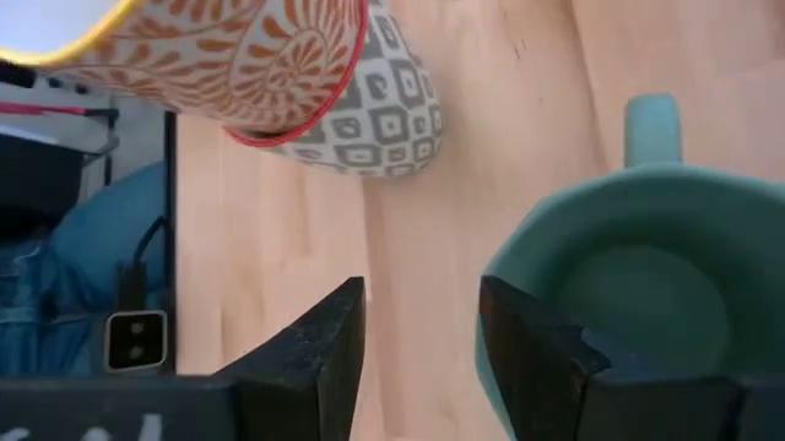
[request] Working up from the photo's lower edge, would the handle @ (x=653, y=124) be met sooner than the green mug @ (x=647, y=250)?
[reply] no
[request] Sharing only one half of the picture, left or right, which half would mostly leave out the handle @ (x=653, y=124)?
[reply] left
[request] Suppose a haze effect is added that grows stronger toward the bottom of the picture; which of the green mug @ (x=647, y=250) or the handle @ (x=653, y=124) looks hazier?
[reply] the green mug
